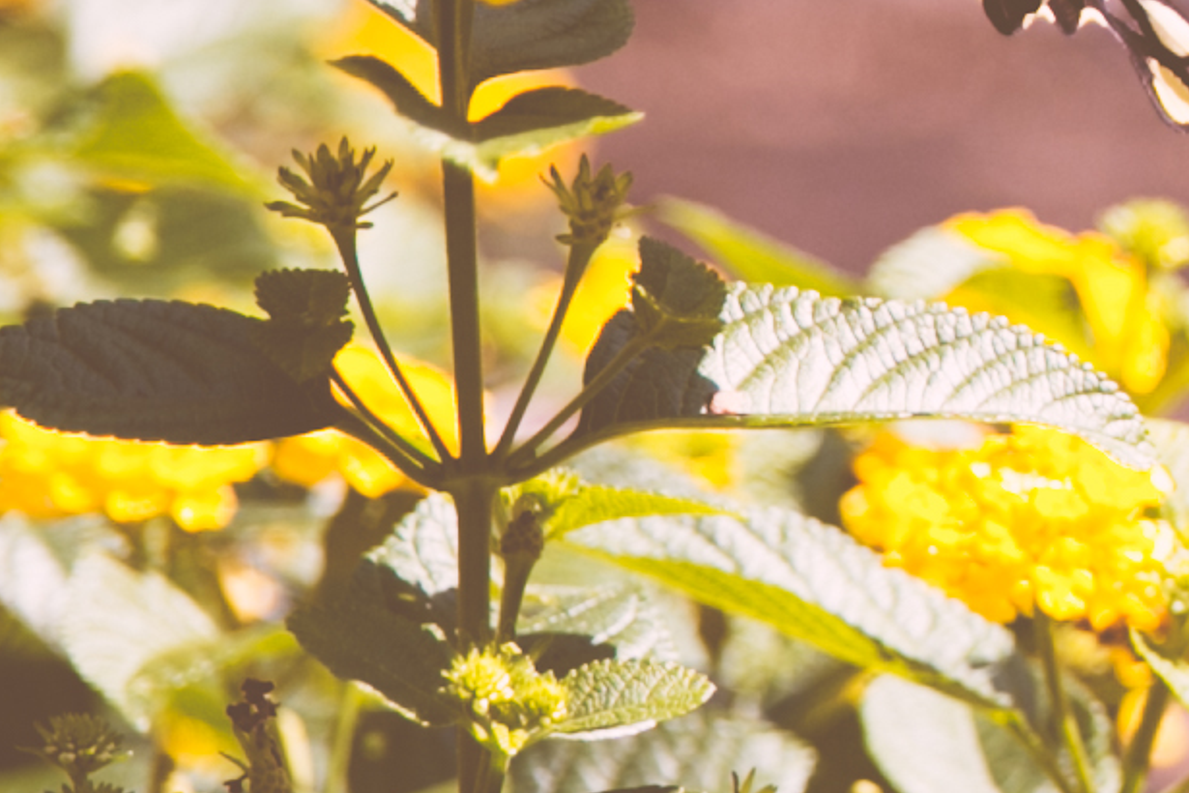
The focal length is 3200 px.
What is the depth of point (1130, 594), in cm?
31.2
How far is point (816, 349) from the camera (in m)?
0.293
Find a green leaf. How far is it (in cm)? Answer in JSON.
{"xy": [818, 592], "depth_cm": 33.0}
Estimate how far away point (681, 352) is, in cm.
29.0
